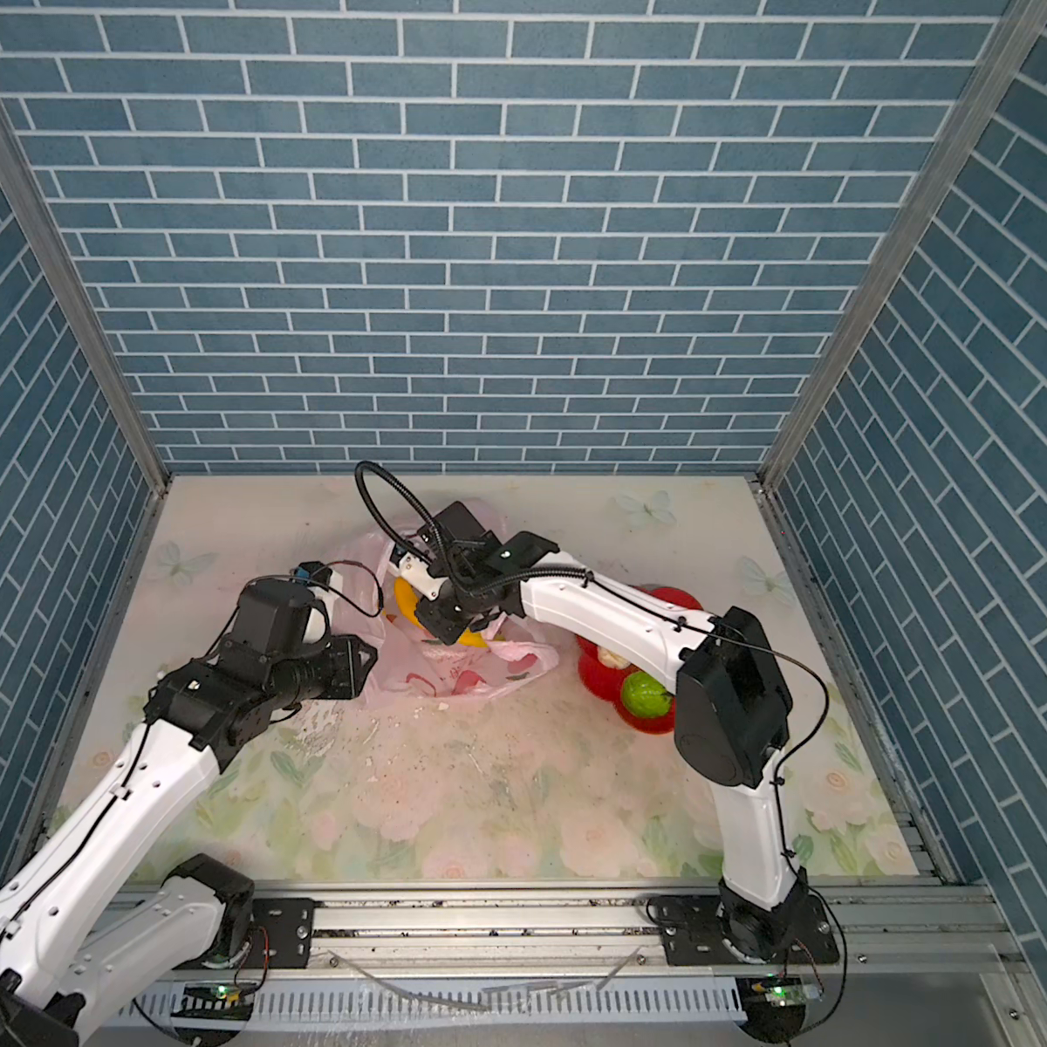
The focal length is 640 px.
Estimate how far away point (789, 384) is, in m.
1.116
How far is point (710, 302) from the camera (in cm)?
99.6
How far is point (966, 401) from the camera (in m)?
0.813
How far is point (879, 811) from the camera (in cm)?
85.3
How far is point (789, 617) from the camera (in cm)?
104.9
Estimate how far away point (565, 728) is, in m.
0.921
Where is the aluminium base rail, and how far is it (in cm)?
(884, 933), 77.2 cm
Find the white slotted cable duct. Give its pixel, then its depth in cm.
(277, 1002), 71.4 cm
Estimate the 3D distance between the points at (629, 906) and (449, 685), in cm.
35.8
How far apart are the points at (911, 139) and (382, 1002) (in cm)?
123.0
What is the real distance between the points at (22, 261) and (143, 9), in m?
0.359
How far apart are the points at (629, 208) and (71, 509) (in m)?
0.925
